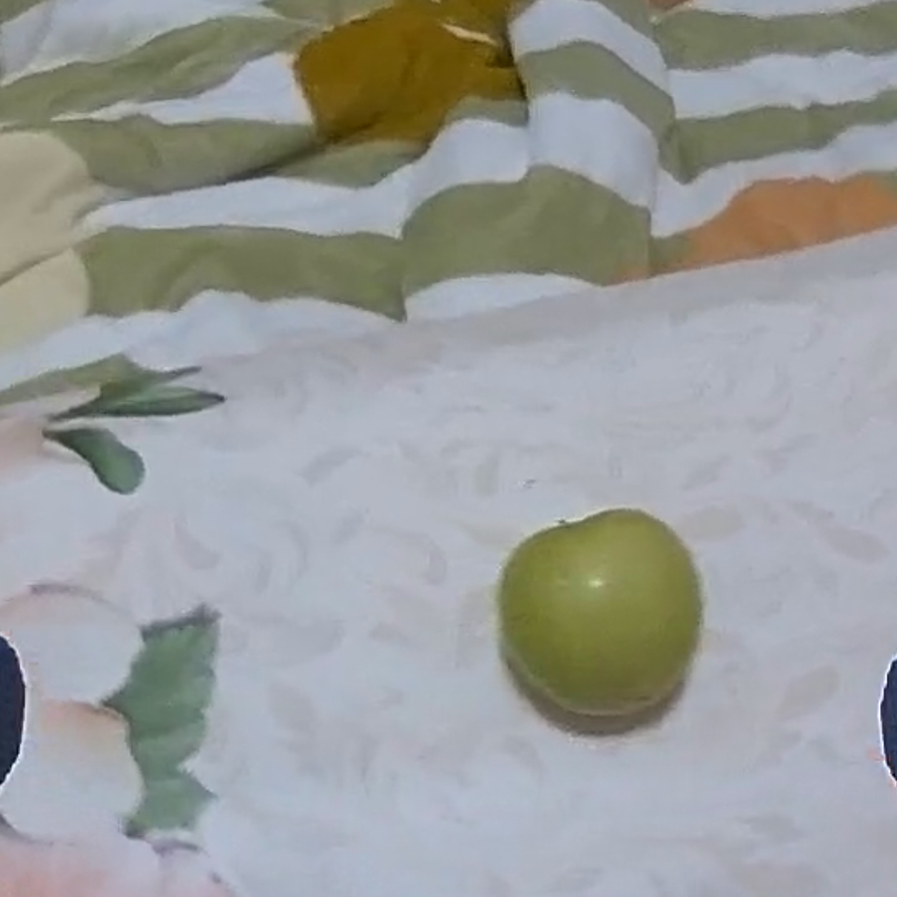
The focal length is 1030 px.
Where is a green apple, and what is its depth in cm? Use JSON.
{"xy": [600, 608], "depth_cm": 24.7}
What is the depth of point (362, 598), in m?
0.29
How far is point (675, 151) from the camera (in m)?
0.71
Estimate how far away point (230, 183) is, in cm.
67.8
